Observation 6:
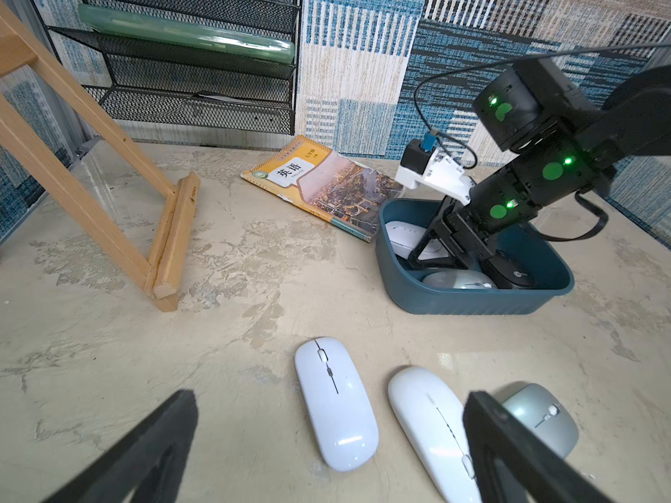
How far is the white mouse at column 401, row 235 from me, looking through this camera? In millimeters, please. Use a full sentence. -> From the look of it, the white mouse at column 401, row 235 is 413 mm from the camera.
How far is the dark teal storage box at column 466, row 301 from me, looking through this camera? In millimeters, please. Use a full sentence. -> Relative to the camera, the dark teal storage box at column 466, row 301 sits at a depth of 339 mm.
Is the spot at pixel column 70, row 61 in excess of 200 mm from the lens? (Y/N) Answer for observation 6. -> Y
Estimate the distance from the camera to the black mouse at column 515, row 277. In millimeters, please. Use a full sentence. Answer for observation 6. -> Along the camera's viewing axis, the black mouse at column 515, row 277 is 386 mm out.
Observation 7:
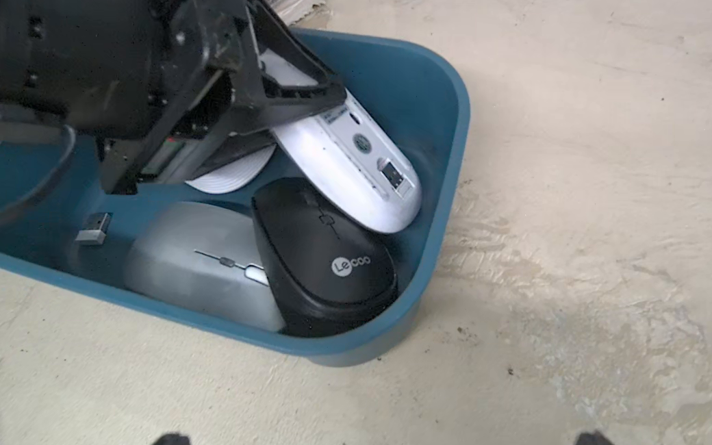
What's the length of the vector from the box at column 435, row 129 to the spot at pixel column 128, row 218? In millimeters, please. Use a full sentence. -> A straight line from the box at column 435, row 129 to the spot at pixel column 128, row 218 would be 201 mm long.
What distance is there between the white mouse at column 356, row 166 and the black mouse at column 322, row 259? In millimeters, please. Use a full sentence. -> The segment joining the white mouse at column 356, row 166 and the black mouse at column 322, row 259 has a length of 47 mm.
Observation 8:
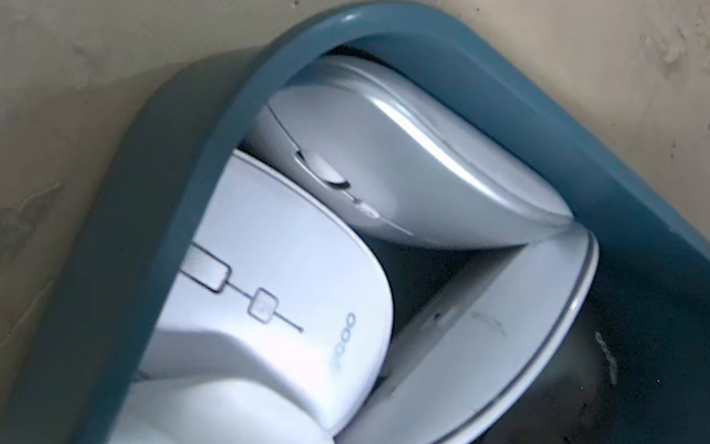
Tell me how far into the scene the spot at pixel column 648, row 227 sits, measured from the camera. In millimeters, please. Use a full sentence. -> The range from the camera to the spot at pixel column 648, row 227 is 199 mm.
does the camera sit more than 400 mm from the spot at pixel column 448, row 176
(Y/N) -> N
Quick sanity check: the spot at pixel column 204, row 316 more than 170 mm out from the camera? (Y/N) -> N
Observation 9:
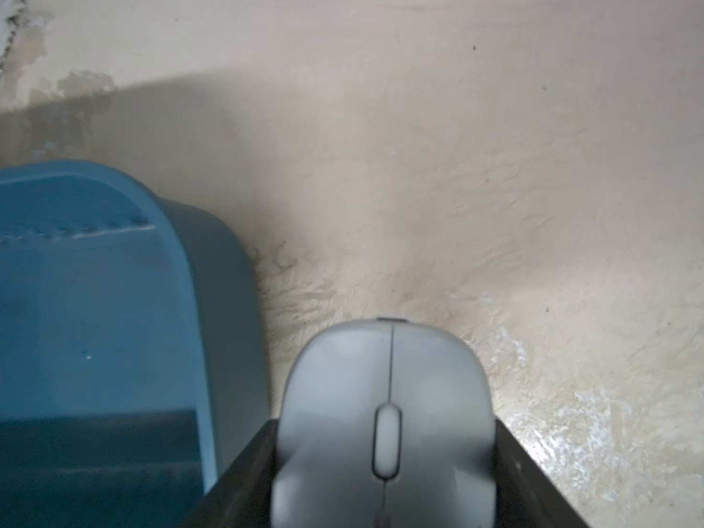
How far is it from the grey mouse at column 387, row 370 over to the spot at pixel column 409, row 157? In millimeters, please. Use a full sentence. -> The segment joining the grey mouse at column 387, row 370 and the spot at pixel column 409, row 157 has a length of 116 mm.
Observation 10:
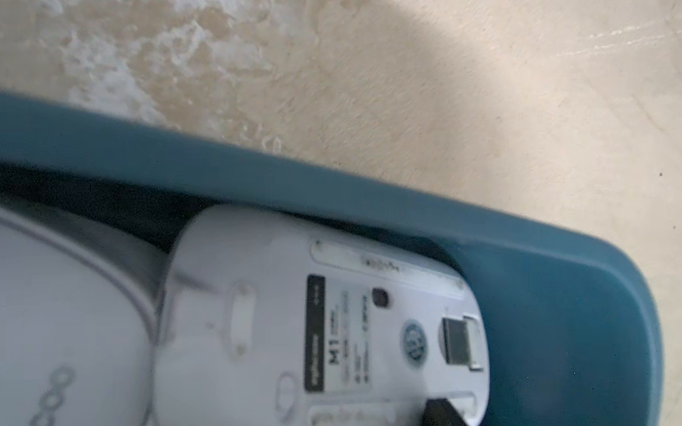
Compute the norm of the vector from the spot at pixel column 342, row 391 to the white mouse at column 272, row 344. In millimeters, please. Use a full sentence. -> The estimated distance from the white mouse at column 272, row 344 to the spot at pixel column 342, row 391 is 18 mm.
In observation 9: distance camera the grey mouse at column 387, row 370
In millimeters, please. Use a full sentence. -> The estimated depth of the grey mouse at column 387, row 370 from the camera is 79 mm.
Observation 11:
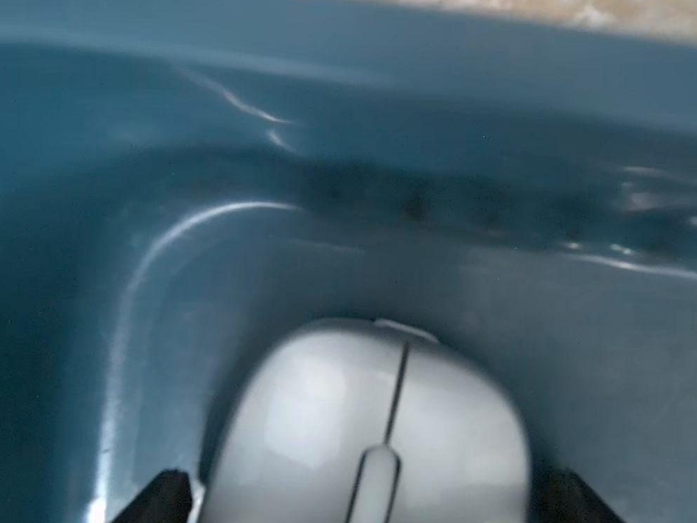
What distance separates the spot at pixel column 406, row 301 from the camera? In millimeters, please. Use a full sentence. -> The spot at pixel column 406, row 301 appears at a camera distance of 97 mm.
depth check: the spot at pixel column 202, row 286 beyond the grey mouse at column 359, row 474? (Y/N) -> Y
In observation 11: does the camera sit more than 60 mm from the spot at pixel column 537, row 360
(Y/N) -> Y
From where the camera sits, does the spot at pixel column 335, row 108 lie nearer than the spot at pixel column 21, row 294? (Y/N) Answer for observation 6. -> N
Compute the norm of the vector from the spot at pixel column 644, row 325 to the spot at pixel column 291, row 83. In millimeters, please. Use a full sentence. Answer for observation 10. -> The distance separating the spot at pixel column 644, row 325 and the spot at pixel column 291, row 83 is roughly 113 mm.
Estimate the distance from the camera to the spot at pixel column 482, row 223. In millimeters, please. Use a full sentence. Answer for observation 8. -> In camera coordinates, the spot at pixel column 482, row 223 has a depth of 179 mm.
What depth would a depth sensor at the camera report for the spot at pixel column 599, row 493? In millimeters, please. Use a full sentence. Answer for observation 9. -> The camera is separated from the spot at pixel column 599, row 493 by 152 mm.
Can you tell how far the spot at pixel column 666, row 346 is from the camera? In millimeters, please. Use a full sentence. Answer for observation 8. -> Along the camera's viewing axis, the spot at pixel column 666, row 346 is 255 mm out.
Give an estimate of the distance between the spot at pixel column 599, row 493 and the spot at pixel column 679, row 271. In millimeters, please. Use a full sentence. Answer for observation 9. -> The direct distance between the spot at pixel column 599, row 493 and the spot at pixel column 679, row 271 works out to 110 mm.
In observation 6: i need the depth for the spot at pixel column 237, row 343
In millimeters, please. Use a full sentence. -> The spot at pixel column 237, row 343 is at a depth of 299 mm.
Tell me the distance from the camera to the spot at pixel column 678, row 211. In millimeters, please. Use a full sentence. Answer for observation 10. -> The camera is separated from the spot at pixel column 678, row 211 by 226 mm.
